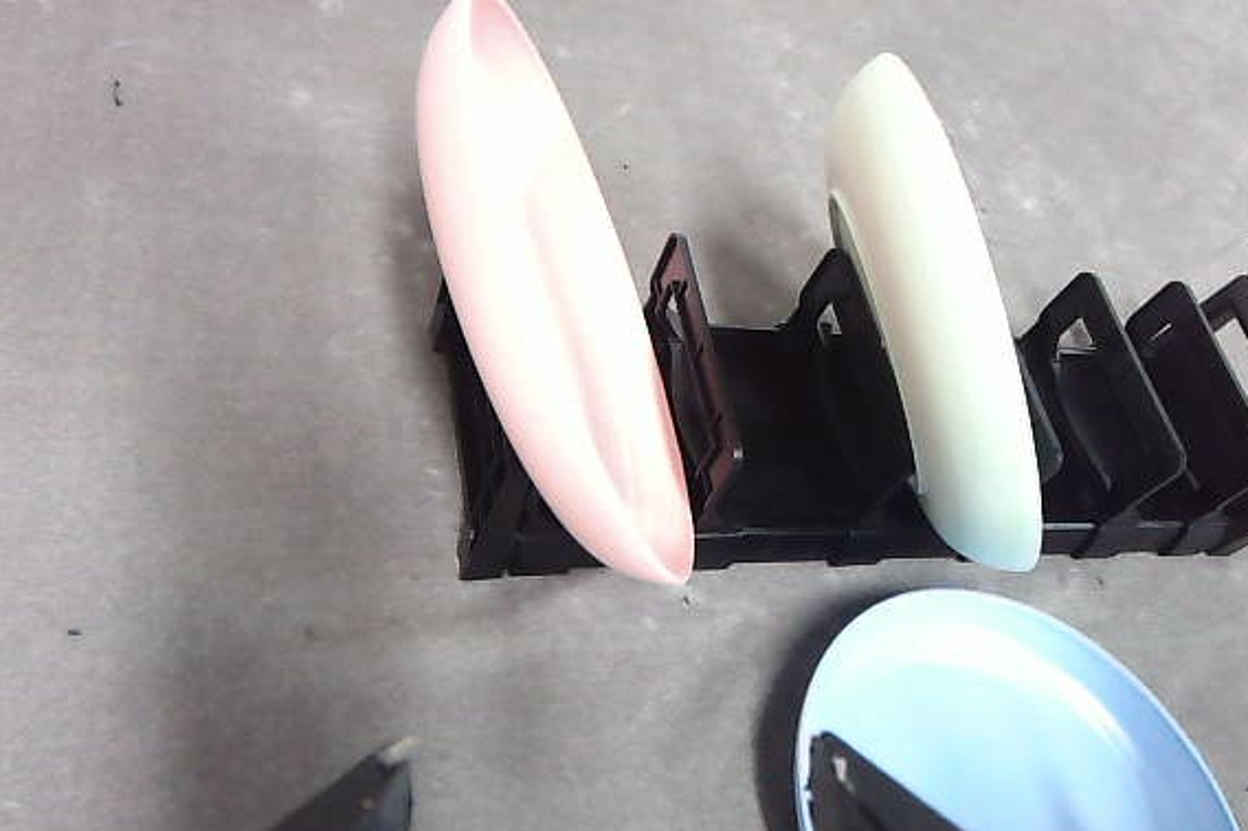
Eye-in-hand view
(1) How broad is the pale green plate?
[1] 4.0 cm
[2] 0.9 cm
[3] 1.9 cm
Solution: [1]
(2) Okay, and how long is the pale green plate?
[1] 34.2 cm
[2] 17.5 cm
Solution: [2]
(3) Which is the far one, the pale green plate or the rack?
[1] the rack
[2] the pale green plate
Solution: [1]
